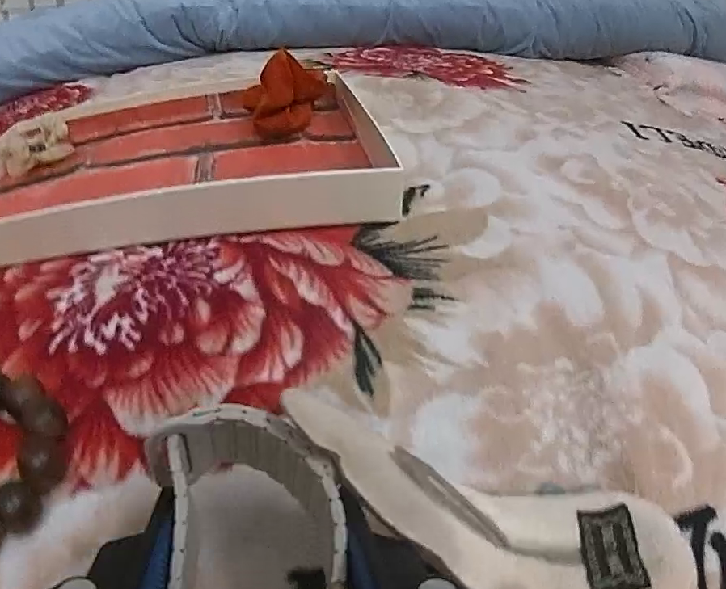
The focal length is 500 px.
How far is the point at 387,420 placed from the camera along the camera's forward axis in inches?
7.12

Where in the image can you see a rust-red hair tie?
(282,97)

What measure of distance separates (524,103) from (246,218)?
365 mm

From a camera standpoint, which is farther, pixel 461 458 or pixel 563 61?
pixel 563 61

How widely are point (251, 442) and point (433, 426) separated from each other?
3.35 inches

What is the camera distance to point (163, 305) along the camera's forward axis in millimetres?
224

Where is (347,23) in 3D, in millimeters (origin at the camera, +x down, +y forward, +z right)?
(-420, 692, -3)

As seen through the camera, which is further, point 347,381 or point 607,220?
point 607,220

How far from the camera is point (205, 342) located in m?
0.209

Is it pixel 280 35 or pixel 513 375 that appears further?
pixel 280 35

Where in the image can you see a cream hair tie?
(35, 149)

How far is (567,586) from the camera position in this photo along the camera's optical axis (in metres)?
0.101

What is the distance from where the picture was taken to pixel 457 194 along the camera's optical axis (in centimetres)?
32.0

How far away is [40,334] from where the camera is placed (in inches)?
8.14

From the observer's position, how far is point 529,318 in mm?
226

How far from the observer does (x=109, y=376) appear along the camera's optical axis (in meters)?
0.189

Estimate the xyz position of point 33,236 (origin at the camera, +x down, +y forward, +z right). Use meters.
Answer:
(-0.041, 0.246, -0.190)

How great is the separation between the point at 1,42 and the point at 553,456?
985mm

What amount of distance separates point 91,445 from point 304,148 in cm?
27.9
